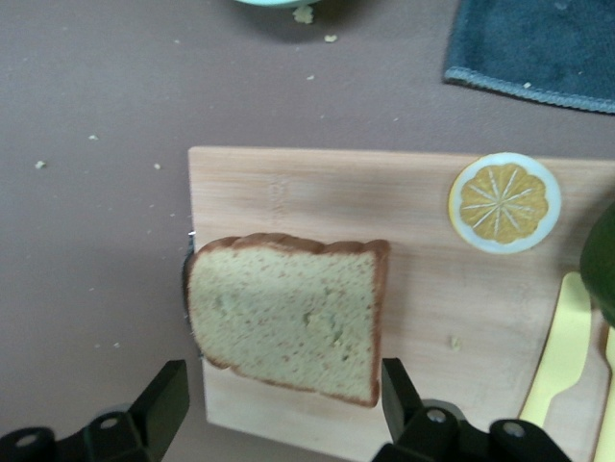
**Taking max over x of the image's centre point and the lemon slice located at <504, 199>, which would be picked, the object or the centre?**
the object

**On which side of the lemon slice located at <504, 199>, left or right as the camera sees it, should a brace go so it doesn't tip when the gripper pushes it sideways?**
right

